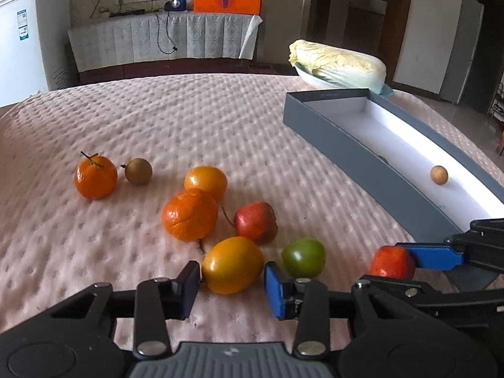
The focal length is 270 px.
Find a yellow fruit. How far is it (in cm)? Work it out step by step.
Position in the image: (232, 265)
Endpoints: (209, 288), (254, 243)
Apparent size = sqrt((254 - 209)**2 + (288 - 243)**2) = 64 px
Actual size ~ 3.7 cm
Distance = focal length * actual size / apparent size = 270 * 3.7 / 64 = 15.6 cm
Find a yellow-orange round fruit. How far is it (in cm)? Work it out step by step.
Position in the image: (189, 215)
Endpoints: (171, 235), (210, 195)
Apparent size = sqrt((210 - 171)**2 + (235 - 195)**2) = 56 px
Actual size ~ 3.9 cm
Distance = focal length * actual size / apparent size = 270 * 3.9 / 56 = 18.8 cm
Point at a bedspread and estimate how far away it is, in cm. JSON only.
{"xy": [25, 243], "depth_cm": 17.3}
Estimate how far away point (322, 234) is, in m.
0.204
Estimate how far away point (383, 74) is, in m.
0.401
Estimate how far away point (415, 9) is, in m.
1.564
